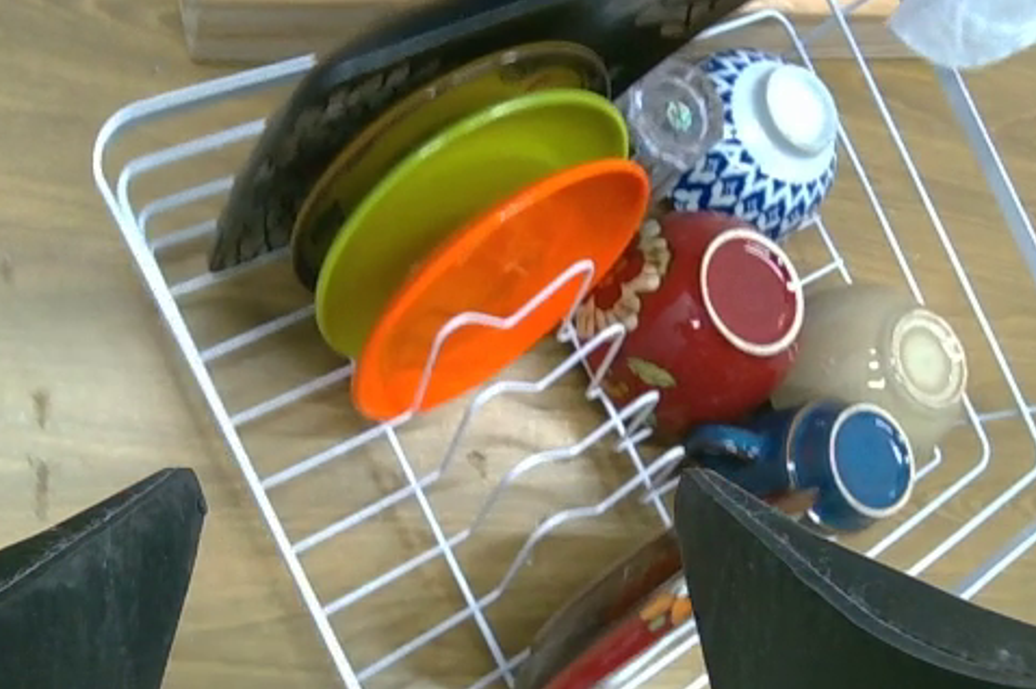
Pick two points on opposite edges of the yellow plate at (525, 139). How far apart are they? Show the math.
True size ≈ 13.0 cm
Opposite edges: (317, 302), (598, 95)
Size in pixels = √((598 - 317)² + (302 - 95)²) = 349 px
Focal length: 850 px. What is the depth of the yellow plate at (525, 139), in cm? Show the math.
Distance = focal length × true size / size in pixels = 850 × 13.0 / 349 = 31.7 cm
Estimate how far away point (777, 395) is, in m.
0.453
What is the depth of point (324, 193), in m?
0.304
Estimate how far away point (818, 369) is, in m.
0.436
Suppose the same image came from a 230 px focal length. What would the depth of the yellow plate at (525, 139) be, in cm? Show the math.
Distance = focal length × true size / size in pixels = 230 × 13.0 / 349 = 8.6 cm
